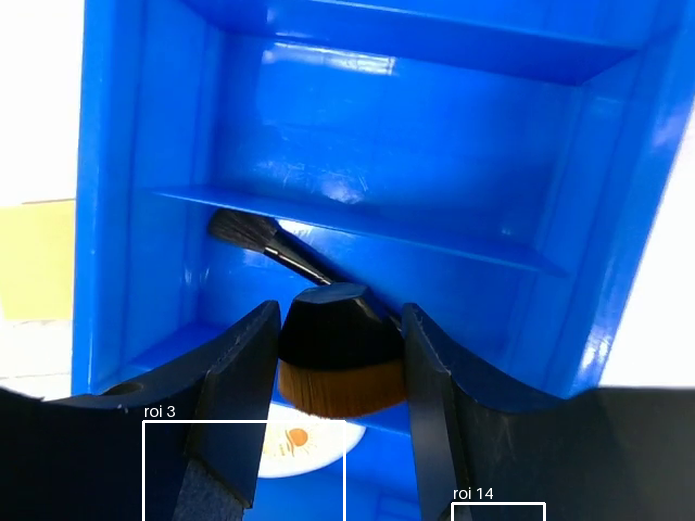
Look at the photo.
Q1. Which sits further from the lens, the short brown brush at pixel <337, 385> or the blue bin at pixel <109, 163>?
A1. the blue bin

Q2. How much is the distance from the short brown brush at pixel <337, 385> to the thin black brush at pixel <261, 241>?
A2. 12.1 cm

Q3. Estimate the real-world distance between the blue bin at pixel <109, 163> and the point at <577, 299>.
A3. 18.3 cm

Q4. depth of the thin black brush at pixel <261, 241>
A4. 22.9 cm

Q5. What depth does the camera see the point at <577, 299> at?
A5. 15.4 cm

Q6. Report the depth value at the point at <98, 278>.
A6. 17.3 cm

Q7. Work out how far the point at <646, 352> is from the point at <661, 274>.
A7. 4.2 cm

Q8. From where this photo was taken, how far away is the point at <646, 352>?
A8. 22.1 cm

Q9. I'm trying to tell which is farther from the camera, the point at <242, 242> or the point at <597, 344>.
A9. the point at <242, 242>

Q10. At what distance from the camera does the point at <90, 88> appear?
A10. 15.0 cm

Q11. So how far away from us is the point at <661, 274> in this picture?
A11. 21.2 cm

